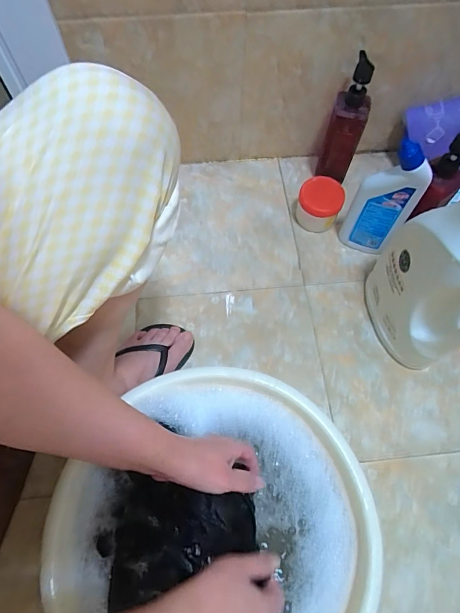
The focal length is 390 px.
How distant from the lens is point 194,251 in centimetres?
72.1

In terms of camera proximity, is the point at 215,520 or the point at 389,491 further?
the point at 389,491

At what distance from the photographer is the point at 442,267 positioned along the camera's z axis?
0.470 metres

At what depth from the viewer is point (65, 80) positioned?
0.270 metres

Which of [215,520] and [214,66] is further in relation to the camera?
[214,66]

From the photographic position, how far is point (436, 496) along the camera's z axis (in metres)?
0.551

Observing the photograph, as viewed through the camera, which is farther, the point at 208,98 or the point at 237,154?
the point at 237,154

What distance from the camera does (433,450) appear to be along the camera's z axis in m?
0.576

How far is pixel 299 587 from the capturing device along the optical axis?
424 millimetres

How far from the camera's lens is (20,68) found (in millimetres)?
426

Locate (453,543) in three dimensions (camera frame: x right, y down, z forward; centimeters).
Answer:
(30.1, 31.8, 52.4)

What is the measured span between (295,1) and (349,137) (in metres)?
0.218

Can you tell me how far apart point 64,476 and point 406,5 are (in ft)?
2.577

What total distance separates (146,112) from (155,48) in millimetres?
402

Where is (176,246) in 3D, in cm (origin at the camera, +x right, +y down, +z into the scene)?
(-9.9, -11.2, 72.5)

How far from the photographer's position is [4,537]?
521mm

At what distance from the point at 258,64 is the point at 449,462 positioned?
688 millimetres

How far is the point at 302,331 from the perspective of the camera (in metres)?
0.661

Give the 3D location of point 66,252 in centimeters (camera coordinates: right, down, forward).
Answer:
(-12.2, -4.1, 29.1)

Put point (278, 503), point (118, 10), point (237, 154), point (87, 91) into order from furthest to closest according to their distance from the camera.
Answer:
point (237, 154), point (118, 10), point (278, 503), point (87, 91)

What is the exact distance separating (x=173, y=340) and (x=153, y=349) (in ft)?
0.121

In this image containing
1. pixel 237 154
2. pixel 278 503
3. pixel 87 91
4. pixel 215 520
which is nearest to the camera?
pixel 87 91

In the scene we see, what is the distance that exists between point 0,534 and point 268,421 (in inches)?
15.30
